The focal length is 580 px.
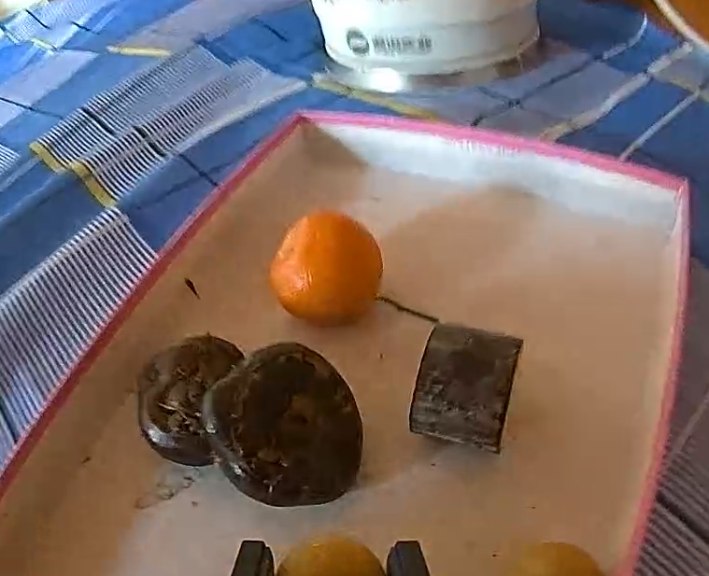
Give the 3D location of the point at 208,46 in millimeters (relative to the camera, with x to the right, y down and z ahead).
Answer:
(-115, -205, 436)

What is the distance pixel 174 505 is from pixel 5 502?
0.062 m

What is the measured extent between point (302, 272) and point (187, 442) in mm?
70

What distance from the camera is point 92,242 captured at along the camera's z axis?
0.274 m

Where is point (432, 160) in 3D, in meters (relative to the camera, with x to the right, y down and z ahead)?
(0.037, -0.061, 0.266)

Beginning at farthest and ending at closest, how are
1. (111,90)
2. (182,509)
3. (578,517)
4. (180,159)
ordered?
(111,90)
(180,159)
(182,509)
(578,517)

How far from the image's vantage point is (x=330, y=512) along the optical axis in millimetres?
167

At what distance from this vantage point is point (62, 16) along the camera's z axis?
710mm

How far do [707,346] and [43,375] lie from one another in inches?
10.99

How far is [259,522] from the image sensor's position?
16.8cm

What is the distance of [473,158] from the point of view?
0.254 m

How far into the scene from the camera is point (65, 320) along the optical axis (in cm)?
24.9

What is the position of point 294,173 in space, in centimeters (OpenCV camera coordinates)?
(-2.9, -5.8, 28.2)

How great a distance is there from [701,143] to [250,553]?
311mm

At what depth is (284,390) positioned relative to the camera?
0.532 ft

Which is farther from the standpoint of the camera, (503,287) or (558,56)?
(558,56)

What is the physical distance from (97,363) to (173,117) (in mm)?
225

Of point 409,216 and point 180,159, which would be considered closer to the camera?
point 409,216

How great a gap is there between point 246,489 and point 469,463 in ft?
0.227

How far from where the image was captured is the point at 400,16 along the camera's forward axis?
0.313 m

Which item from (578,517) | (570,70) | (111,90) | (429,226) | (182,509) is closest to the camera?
(578,517)

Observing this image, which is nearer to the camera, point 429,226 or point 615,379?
point 615,379

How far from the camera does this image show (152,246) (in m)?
0.278
